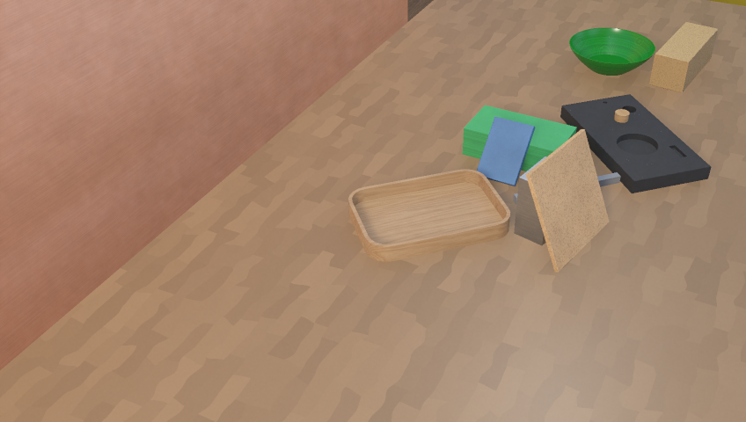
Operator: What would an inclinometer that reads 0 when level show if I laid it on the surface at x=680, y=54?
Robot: 1°
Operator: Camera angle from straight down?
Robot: 54°
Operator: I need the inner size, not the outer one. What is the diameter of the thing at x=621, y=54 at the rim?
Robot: 0.125 meters
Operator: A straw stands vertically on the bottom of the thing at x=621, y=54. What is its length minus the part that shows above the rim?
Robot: 0.032 meters
